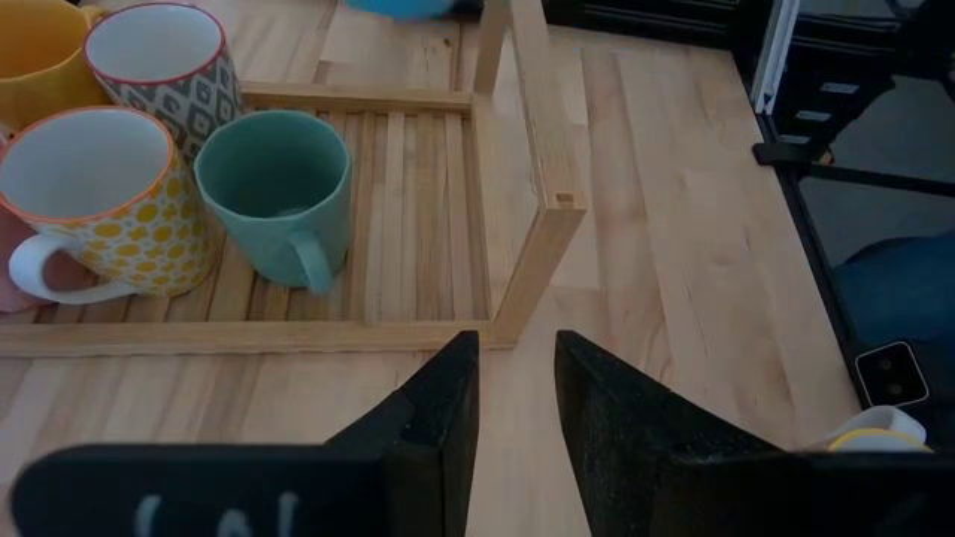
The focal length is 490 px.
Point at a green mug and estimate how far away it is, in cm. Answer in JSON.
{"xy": [276, 188], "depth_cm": 35.3}
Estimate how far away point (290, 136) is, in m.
0.317
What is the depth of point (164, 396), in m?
0.310
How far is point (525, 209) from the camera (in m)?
0.426
